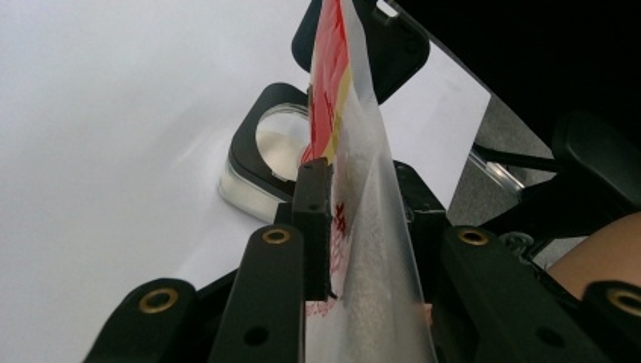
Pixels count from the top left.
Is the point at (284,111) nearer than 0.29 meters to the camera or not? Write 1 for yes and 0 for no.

1

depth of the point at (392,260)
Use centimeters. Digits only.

7.4

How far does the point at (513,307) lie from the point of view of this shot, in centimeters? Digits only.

5.5

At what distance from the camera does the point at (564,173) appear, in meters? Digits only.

0.342

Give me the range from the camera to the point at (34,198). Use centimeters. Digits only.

21.8

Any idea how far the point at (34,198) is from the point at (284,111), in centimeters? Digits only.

17.9

